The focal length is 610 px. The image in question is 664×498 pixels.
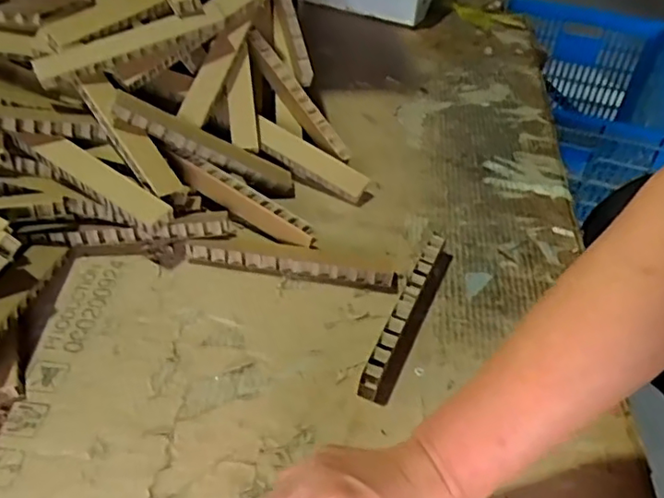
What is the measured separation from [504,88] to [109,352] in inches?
26.64

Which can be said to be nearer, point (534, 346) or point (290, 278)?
point (534, 346)

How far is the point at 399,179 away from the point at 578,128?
0.75m

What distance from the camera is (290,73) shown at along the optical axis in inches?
28.43

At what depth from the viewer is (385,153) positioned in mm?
757

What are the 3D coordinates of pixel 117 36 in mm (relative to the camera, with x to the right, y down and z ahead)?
(-222, -220, 627)

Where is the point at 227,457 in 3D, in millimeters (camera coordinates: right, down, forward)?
(-78, 157, 455)

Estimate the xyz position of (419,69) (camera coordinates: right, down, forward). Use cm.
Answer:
(13.4, -27.6, 93.2)

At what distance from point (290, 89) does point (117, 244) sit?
0.918 ft

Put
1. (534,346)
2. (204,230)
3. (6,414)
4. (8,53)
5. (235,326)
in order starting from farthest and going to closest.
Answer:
1. (8,53)
2. (204,230)
3. (235,326)
4. (6,414)
5. (534,346)

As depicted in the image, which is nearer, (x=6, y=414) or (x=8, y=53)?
(x=6, y=414)

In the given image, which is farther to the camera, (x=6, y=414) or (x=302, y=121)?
(x=302, y=121)

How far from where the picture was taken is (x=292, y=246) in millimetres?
596

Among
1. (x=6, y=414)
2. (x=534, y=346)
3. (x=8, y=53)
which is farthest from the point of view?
(x=8, y=53)

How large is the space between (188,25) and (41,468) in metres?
0.45

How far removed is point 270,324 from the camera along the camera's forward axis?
54.7 centimetres

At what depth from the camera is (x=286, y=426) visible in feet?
1.56

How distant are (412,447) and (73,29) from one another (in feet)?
1.76

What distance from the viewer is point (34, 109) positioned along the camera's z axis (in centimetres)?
59.2

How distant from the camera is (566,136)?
1.30 m

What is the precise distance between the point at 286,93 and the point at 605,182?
889 millimetres

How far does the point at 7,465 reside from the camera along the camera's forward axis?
1.433ft

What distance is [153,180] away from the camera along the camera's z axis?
587mm
